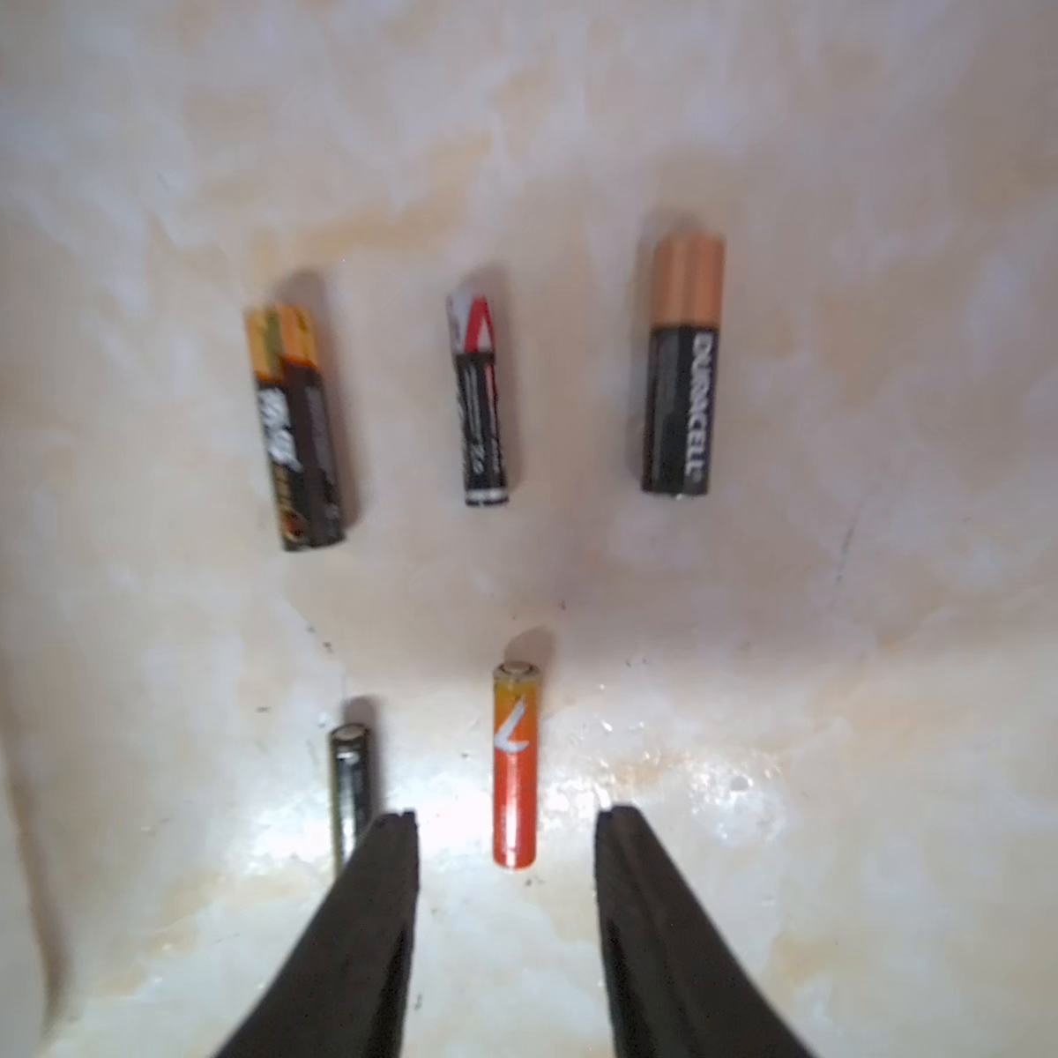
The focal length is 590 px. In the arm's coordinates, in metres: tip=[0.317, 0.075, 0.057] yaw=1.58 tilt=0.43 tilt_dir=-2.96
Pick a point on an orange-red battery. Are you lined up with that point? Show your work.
Orange-red battery: pixel (513, 771)
Where the gripper would land: (516, 754)
Gap right in the image ~ -0.001 m
Gap up in the image ~ -0.004 m
Image right, in the arm's axes = (cos(yaw), sin(yaw)) = (cos(1.58), sin(1.58)) = (-0.009, 1.000)
Image up, in the arm's axes = (-sin(yaw), cos(yaw)) = (-1.000, -0.009)
Move = gap right * image right + gap up * image up = -0.001 * (-0.009, 1.000) + (-0.004) * (-1.000, -0.009) = (0.004, -0.001) m
Goal = tip + move = (0.317, 0.075) + (0.004, -0.001) = (0.321, 0.074) m
Distance to move = sqrt(0.004**2 + (-0.001)**2) = 0.004 m
Lined up (within 0.02 m)? 0.004 < 0.02, so yes
